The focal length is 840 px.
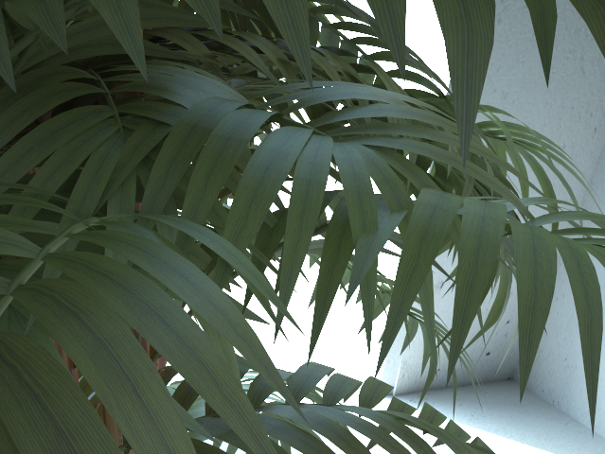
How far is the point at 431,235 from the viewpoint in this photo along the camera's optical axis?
27 centimetres

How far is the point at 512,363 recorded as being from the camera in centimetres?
257

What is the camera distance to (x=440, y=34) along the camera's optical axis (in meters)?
1.81

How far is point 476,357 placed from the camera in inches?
99.0

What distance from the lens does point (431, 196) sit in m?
0.29

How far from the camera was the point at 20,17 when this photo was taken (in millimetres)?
283

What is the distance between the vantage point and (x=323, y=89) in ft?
1.21

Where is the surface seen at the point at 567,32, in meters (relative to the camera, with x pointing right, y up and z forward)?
(0.56, 0.41, 1.76)

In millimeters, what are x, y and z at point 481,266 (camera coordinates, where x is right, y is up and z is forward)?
(54, -12, 255)

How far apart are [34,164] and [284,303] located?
0.34 feet

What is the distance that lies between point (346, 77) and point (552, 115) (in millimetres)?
1532

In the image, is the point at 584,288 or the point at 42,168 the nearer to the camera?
the point at 584,288

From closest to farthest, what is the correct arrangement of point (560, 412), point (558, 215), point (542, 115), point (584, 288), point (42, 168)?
1. point (584, 288)
2. point (42, 168)
3. point (558, 215)
4. point (542, 115)
5. point (560, 412)

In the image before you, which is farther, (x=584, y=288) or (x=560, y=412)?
(x=560, y=412)

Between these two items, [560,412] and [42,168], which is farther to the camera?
[560,412]

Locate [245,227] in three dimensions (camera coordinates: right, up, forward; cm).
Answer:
(-2, 0, 27)

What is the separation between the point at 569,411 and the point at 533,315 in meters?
2.21

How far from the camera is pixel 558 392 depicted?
2.34 m

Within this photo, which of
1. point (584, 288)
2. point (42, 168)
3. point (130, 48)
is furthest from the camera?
point (42, 168)

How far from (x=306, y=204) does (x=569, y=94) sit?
1733 millimetres

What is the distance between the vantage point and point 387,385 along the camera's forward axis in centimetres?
54

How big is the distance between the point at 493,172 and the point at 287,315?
0.33 meters

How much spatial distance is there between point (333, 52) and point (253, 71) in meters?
0.07
